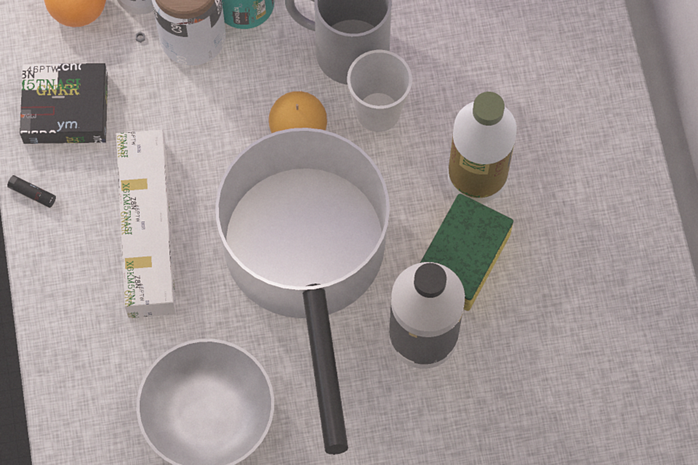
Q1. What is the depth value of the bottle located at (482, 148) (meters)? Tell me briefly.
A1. About 1.91 m from the camera.

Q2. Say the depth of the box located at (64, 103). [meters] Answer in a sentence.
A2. Its depth is about 2.04 m.

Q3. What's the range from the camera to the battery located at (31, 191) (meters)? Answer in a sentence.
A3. The camera is 2.02 m from the battery located at (31, 191).

